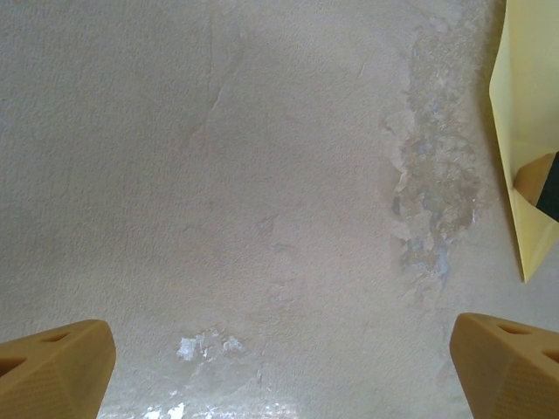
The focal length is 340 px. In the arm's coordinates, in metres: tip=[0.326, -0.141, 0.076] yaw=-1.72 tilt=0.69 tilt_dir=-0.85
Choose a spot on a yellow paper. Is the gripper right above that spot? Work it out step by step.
Yellow paper: pixel (525, 78)
Going straight down, the gripper lands at: (212, 292)
Gap right in the picture ≈ 0.237 m
Gap up in the picture ≈ 0.140 m
Picture right, in the arm's axes = (cos(yaw), sin(yaw)) = (cos(-1.72), sin(-1.72)) = (-0.149, -0.989)
Picture up, in the arm's axes = (-sin(yaw), cos(yaw)) = (0.989, -0.149)
Move = gap right * picture right + gap up * picture up = 0.237 * (-0.149, -0.989) + 0.140 * (0.989, -0.149) = (0.103, -0.255) m
New position = tip + move = (0.326, -0.141) + (0.103, -0.255) = (0.429, -0.396) m
Distance to move = sqrt(0.103^2 + (-0.255)^2) = 0.275 m
Lined up (within 0.02 m)? 0.275 >= 0.02, so no
